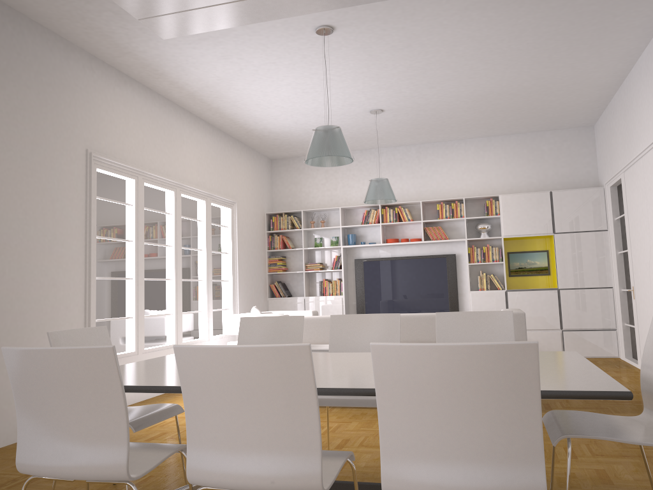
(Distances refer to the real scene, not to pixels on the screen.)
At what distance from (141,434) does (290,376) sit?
330 cm

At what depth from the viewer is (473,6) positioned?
16.1 ft

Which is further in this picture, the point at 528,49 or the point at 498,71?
the point at 498,71

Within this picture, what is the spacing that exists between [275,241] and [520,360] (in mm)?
8290

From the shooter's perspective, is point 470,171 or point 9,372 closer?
point 9,372

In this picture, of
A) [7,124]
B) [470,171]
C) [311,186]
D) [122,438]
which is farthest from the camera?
[311,186]

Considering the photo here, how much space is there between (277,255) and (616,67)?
591cm

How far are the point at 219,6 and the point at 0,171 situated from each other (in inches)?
84.6

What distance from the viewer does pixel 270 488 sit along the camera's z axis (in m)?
1.78

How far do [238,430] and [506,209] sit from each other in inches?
297

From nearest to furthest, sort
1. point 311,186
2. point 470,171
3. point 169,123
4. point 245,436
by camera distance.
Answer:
1. point 245,436
2. point 169,123
3. point 470,171
4. point 311,186

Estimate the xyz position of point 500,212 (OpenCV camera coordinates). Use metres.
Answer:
(2.68, -0.32, 8.71)

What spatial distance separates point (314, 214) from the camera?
387 inches

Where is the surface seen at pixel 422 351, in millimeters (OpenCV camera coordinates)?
(273, 336, 1611)

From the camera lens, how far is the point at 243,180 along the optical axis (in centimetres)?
895

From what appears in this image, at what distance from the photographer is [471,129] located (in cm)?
876

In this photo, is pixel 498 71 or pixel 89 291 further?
pixel 498 71

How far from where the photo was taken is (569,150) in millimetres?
8861

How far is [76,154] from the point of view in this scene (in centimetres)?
529

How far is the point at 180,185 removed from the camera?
705 centimetres

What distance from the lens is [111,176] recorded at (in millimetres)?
5850

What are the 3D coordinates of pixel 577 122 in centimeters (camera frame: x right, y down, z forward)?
(381, -167, 858)

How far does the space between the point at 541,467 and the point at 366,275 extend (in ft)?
25.6
